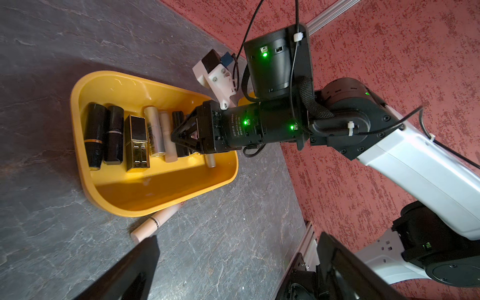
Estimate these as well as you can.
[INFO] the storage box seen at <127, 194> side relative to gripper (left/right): Left.
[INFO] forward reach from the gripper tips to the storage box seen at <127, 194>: 11.8 centimeters.
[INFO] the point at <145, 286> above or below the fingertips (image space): Below.
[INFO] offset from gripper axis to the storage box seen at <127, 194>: Left by 15.2 centimeters, down by 6.9 centimeters.
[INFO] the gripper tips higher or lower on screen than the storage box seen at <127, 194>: Lower.
